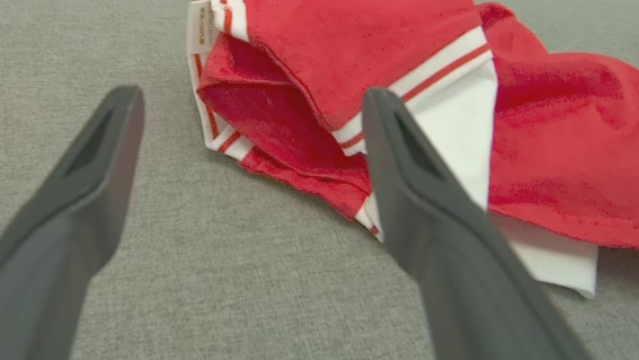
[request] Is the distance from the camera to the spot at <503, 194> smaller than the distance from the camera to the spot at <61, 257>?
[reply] No
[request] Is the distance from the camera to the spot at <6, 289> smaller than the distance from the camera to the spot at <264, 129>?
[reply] Yes
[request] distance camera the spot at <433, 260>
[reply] 8.0cm
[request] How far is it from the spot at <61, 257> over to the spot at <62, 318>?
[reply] 0.8cm
